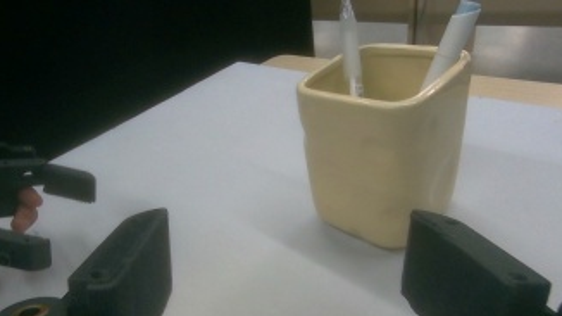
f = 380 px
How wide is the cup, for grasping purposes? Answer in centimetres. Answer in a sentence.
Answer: Width-wise, the cup comes in at 9.8 cm.
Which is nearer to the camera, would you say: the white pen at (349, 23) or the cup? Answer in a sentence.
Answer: Between the white pen at (349, 23) and the cup, the one that comes first in depth is the cup.
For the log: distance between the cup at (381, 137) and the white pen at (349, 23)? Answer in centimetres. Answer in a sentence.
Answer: The straight-line distance between the cup at (381, 137) and the white pen at (349, 23) is 9.3 cm.
